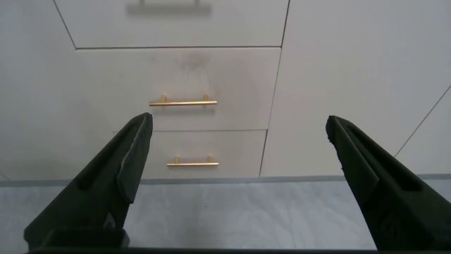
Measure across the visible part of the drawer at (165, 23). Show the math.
Real span ≈ 38.3 cm
Edge pixels: (65, 23), (284, 23)
Apparent span = 284 - 65 = 219 px
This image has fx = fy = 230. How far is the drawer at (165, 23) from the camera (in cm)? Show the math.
Distance = focal length * real span / apparent span = 230 * 38.3 / 219 = 40.2 cm
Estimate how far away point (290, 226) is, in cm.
70.8
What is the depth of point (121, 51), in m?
0.43
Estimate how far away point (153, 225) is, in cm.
71.6
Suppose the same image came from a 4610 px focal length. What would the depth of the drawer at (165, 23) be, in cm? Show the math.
Distance = focal length * real span / apparent span = 4610 * 38.3 / 219 = 806.2 cm
